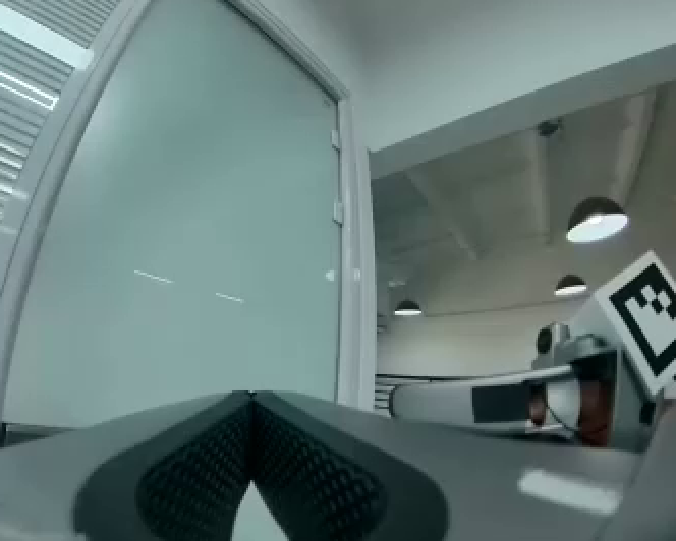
(1) Work out how far the spot at [47, 123] is from the camera's viewpoint.
Solution: 30.0 cm
(2) So how far away from us is the spot at [3, 163] in this picture?
Solution: 24.8 cm
(3) Now determine: the spot at [371, 17] or the spot at [271, 21], which is farther from the camera?
Solution: the spot at [371, 17]
(4) How far does the spot at [245, 271] lie from the point of view of this shot?
Solution: 70.0 cm
(5) Next: the spot at [249, 324] or the spot at [72, 51], which is closer to the camera?
Solution: the spot at [72, 51]
